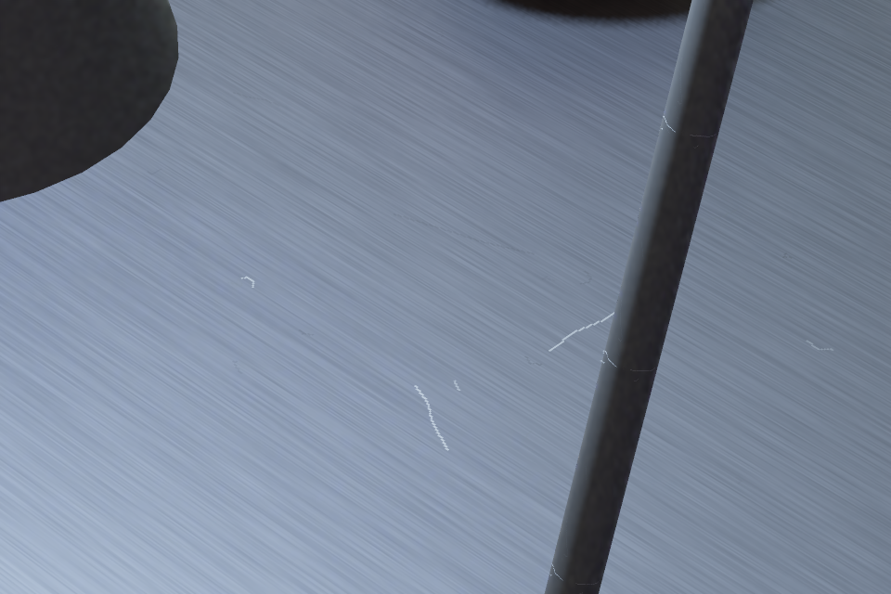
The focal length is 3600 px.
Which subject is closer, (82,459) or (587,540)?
(587,540)

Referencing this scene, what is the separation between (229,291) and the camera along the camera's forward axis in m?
1.03

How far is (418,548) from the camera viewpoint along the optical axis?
0.94 meters

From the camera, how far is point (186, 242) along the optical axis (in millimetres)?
1050

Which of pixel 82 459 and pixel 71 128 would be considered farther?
pixel 82 459

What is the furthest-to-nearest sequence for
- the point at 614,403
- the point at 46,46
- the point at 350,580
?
the point at 350,580 > the point at 614,403 > the point at 46,46

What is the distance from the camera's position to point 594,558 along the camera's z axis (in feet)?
2.59

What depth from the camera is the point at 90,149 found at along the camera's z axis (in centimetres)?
65.1

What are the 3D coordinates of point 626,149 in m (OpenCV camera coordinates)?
(0.054, -0.044, 1.076)

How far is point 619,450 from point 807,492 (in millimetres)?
193

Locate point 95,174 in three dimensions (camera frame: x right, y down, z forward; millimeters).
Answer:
(-105, -37, 1078)

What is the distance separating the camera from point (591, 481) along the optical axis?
778mm

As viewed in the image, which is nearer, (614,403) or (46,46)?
(46,46)

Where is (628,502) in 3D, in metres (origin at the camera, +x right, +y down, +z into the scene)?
(0.049, 0.055, 0.955)

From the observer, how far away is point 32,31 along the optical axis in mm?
639

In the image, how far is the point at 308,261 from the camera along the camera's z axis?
1.04 metres

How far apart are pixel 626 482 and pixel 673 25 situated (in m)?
0.37

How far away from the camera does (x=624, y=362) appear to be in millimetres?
758

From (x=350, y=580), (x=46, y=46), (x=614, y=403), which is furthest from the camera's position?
(x=350, y=580)

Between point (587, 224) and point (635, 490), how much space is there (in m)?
0.12

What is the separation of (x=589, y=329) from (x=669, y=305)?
26.1cm

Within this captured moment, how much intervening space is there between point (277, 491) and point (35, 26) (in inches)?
13.45

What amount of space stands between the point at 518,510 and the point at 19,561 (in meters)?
0.13
